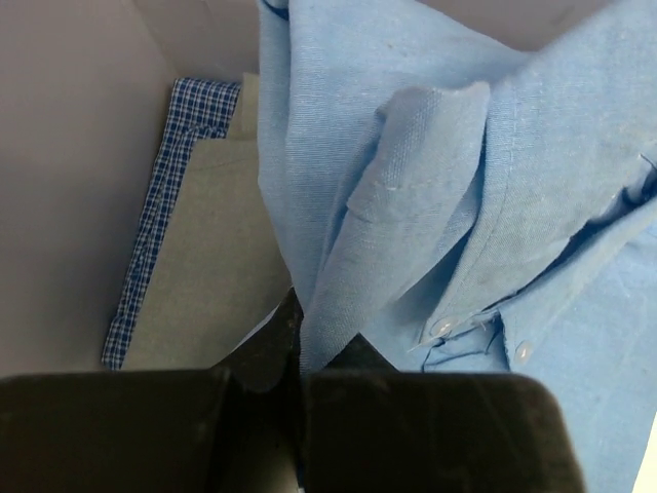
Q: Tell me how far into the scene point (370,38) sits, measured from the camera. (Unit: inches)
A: 4.2 in.
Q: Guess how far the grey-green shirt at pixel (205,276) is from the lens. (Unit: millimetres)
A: 206 mm.
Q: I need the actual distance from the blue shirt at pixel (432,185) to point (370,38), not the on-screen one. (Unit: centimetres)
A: 5.2 cm.
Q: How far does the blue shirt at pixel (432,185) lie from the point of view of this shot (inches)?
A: 3.1 in.
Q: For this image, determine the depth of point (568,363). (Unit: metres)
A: 0.176 m.
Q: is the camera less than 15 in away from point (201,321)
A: Yes.
